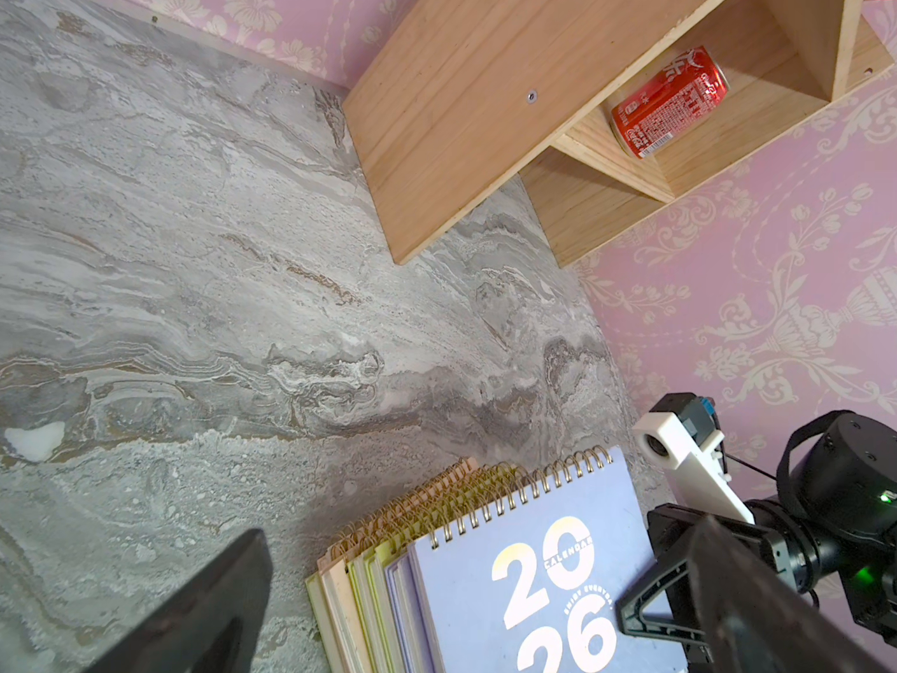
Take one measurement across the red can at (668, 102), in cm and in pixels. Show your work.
Physical span: about 6.2 cm
Edges: (650, 80), (687, 126)
Apparent span = sqrt((687 - 650)^2 + (126 - 80)^2) = 59 px
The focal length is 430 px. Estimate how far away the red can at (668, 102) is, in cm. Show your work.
Distance from the camera = focal length * physical span / apparent span = 430 * 6.2 / 59 = 45.2 cm
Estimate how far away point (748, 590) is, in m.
0.075
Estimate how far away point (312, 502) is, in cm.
29.9
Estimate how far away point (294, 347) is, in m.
0.336
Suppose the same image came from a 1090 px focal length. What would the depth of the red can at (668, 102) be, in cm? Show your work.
Distance from the camera = focal length * physical span / apparent span = 1090 * 6.2 / 59 = 114.5 cm
